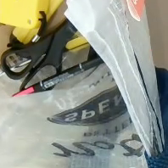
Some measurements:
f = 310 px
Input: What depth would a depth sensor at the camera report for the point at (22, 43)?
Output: 33.3 centimetres
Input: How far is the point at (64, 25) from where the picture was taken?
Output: 31.0 centimetres
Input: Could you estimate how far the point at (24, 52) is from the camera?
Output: 33.2 centimetres
